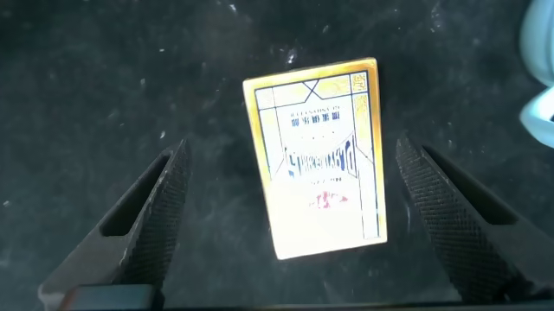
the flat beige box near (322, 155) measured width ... 6 cm.
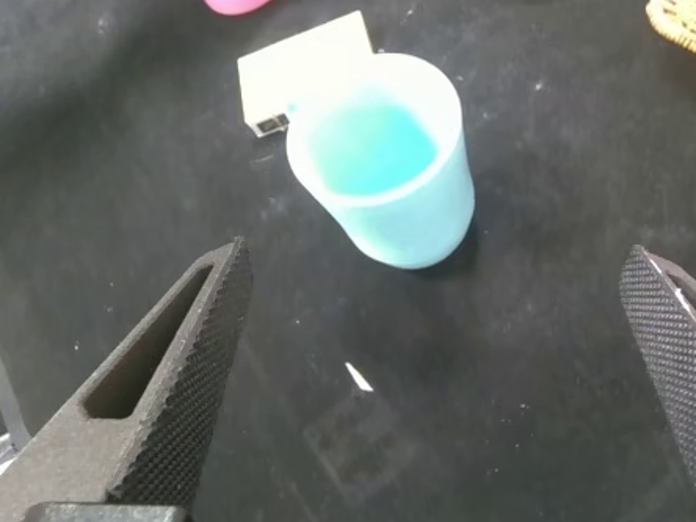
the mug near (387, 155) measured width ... 7 cm.
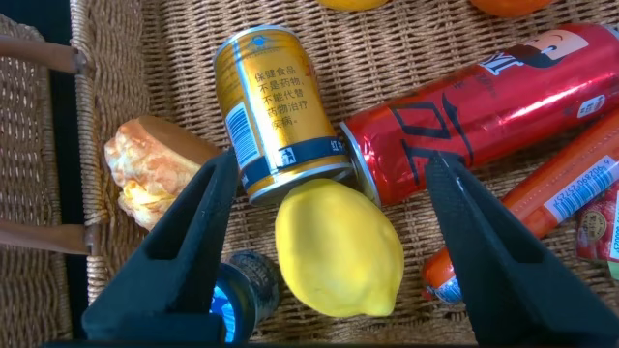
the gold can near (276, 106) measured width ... 6 cm.
